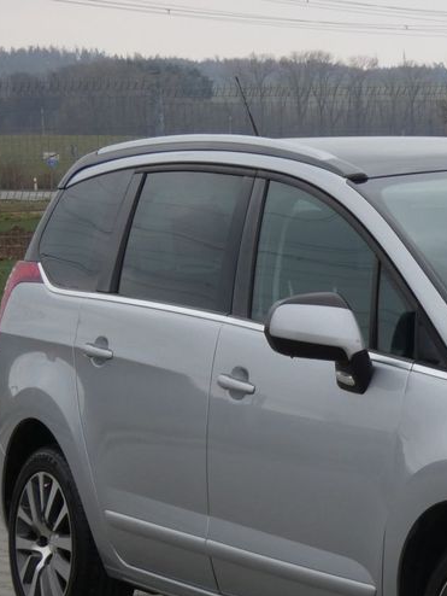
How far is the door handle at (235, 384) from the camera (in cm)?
798.6
